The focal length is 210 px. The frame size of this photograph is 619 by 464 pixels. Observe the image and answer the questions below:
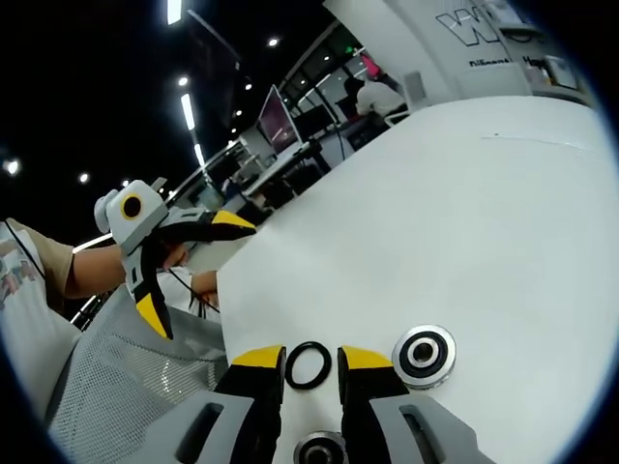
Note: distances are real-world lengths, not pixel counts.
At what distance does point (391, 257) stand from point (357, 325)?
8.1cm

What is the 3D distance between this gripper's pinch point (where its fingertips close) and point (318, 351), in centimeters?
5.3

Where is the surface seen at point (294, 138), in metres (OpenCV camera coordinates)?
(-0.057, -0.343, 0.593)

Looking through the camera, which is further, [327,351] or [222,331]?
[222,331]

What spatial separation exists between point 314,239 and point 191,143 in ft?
13.785

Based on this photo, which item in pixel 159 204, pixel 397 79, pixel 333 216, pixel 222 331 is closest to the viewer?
pixel 159 204

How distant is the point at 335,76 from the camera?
261.8 centimetres

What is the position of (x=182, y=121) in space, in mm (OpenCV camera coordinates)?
(-2093, -2001, 2347)

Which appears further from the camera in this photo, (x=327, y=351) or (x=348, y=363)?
(x=327, y=351)

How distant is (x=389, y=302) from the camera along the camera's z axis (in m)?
0.164

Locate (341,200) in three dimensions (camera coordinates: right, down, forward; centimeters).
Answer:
(5.8, -8.7, 38.9)

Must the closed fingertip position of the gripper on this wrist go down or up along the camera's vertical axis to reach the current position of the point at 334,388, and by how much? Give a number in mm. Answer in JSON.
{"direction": "down", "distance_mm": 49}

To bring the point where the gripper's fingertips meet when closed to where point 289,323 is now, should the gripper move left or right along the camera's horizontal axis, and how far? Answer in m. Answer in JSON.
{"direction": "left", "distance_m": 0.029}

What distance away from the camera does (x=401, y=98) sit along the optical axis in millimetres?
1425

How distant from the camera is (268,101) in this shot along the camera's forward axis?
593 millimetres

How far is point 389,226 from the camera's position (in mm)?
244

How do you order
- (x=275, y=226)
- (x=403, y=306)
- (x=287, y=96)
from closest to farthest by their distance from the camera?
(x=403, y=306)
(x=275, y=226)
(x=287, y=96)

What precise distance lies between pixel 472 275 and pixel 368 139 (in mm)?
2001

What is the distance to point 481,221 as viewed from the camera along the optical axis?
0.156 metres

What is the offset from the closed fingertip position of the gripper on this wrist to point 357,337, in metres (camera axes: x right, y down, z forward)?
(0.034, 0.016, 0.030)

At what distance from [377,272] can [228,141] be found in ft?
16.943

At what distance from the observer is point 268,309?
0.256 meters

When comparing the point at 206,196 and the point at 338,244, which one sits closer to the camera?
the point at 338,244

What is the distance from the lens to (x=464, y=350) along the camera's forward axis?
0.094 metres

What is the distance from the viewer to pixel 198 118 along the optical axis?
2.717 metres

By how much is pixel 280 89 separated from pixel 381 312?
4532 mm

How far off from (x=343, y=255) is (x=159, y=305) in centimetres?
21.6
